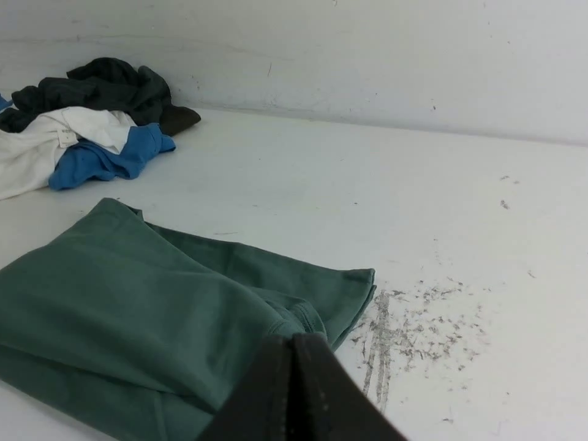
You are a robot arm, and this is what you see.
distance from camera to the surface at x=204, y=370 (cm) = 38.5
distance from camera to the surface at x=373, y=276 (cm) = 50.3
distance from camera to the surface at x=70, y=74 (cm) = 93.9
